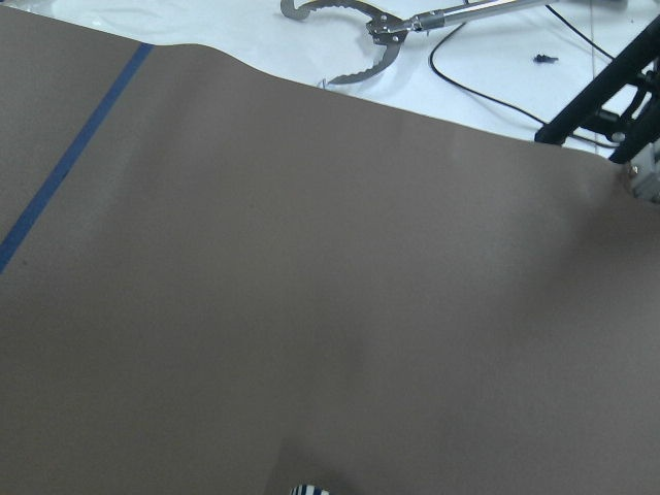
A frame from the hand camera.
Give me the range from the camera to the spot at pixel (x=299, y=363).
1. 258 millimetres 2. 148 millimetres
1

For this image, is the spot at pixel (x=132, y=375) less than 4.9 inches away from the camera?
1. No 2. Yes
1

